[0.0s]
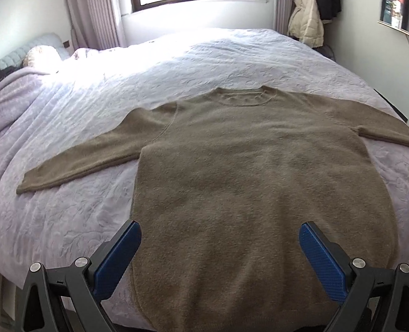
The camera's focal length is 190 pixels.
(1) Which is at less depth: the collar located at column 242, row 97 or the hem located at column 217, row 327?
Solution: the hem
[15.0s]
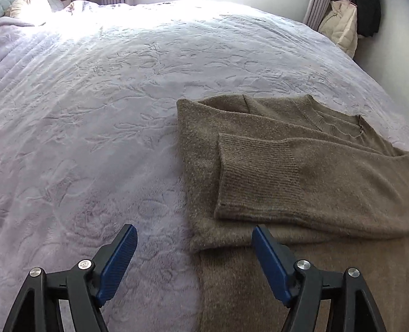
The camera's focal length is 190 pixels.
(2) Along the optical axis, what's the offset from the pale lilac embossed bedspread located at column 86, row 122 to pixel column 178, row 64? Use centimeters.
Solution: ~9.3 cm
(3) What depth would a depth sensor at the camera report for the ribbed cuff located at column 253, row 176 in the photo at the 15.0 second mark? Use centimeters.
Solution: ~14.9 cm
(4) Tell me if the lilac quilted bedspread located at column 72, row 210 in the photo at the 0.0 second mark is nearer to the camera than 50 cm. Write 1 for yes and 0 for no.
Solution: 1
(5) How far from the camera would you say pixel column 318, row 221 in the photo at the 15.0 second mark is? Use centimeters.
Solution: ~12.6 cm
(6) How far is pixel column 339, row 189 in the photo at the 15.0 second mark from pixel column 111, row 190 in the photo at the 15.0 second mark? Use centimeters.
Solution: ~21.4 cm
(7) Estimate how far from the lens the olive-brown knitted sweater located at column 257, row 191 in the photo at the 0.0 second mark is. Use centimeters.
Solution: ~24.5 cm
